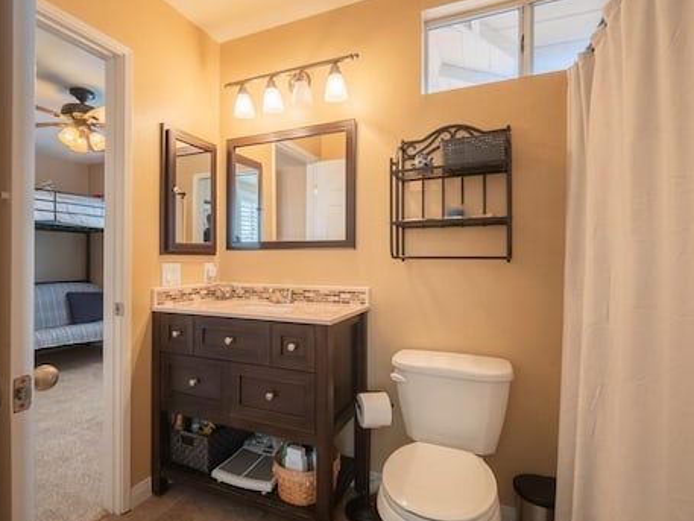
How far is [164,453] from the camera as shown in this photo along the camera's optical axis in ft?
6.19

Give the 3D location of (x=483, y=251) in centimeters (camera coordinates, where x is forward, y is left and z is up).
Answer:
(170, -66, 5)

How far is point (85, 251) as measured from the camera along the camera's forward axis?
17.9 ft

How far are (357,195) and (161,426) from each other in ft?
5.10

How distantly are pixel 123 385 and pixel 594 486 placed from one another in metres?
1.94

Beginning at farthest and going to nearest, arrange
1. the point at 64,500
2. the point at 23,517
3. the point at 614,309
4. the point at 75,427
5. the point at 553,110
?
the point at 75,427 → the point at 64,500 → the point at 553,110 → the point at 614,309 → the point at 23,517

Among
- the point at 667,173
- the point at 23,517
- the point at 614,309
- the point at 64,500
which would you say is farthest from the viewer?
the point at 64,500

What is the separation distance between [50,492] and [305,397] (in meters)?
1.52

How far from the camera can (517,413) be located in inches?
65.5

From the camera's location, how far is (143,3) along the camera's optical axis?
182 centimetres

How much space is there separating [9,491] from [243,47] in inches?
93.3

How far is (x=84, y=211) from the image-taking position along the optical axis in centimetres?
463

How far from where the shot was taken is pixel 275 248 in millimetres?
2168

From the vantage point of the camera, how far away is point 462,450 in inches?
58.3

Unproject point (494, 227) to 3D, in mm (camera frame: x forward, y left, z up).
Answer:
(1680, -703, 163)

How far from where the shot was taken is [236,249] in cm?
228

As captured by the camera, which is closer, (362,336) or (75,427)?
(362,336)

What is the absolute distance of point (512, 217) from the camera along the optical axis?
5.34 ft

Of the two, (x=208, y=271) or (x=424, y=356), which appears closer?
(x=424, y=356)

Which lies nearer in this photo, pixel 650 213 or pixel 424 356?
pixel 650 213

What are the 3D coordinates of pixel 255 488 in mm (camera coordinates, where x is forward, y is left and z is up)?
(1692, 413, -1037)

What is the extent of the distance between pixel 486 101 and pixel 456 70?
0.28 meters

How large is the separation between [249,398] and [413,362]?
75 centimetres
